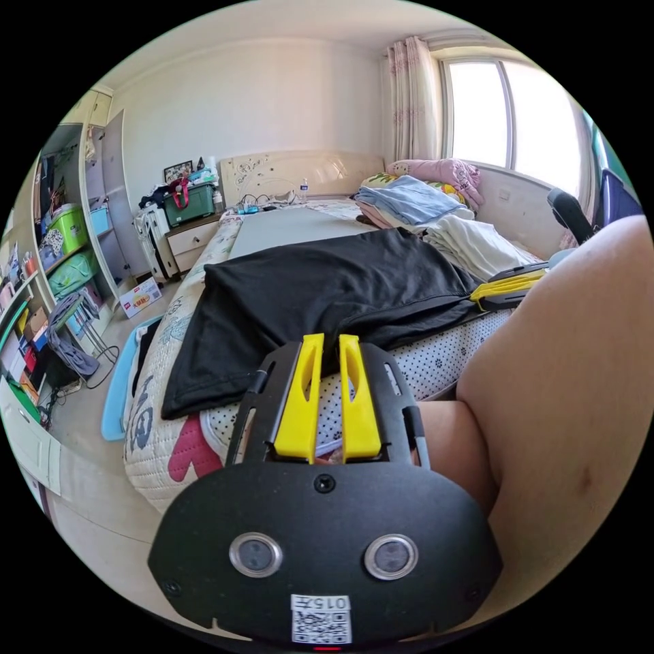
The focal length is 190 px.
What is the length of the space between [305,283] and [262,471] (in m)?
0.30

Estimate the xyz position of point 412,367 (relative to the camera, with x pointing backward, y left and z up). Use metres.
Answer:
(-0.218, -0.102, -0.042)

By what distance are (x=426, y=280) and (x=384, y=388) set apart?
0.33 metres

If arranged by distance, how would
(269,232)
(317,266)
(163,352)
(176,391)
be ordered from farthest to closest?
(269,232), (317,266), (163,352), (176,391)

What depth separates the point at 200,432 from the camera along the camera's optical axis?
0.489 ft

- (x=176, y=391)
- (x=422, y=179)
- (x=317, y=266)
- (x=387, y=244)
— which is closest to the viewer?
(x=176, y=391)

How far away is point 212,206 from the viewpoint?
164.6cm

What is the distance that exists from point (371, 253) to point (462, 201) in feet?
5.53

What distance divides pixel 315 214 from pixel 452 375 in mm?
1200

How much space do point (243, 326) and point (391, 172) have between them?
2.40m

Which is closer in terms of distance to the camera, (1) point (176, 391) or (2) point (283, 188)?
(1) point (176, 391)

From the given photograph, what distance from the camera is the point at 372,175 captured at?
2.25 m

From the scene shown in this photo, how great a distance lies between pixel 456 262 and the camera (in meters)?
0.47

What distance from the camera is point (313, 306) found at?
271mm

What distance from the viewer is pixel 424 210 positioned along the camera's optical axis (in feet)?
1.99

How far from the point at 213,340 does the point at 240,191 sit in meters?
2.52

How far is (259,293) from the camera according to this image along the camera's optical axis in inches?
11.51

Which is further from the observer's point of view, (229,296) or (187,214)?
(187,214)

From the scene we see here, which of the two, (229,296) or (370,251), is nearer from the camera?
(229,296)

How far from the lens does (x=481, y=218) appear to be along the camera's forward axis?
1.35 metres

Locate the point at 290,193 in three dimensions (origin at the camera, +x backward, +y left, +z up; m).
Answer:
(-1.711, 0.414, 1.505)

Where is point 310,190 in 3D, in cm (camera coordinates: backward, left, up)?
(-212.5, 24.9, 189.9)

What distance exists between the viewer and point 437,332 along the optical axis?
247 mm
